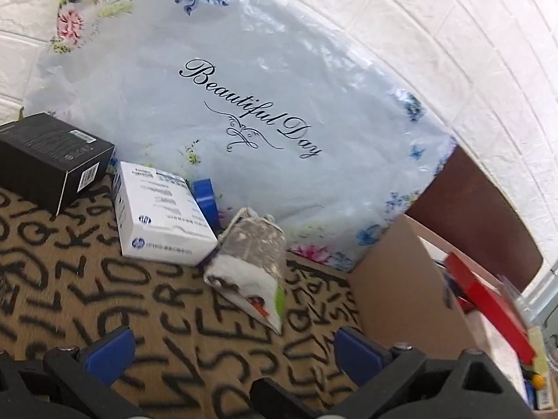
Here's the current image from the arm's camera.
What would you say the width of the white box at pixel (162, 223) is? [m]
0.086 metres.
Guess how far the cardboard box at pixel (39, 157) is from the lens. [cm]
23.0 centimetres.
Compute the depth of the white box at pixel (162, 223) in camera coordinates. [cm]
25.7 centimetres.
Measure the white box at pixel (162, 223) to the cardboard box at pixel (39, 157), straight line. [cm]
12.0 centimetres.
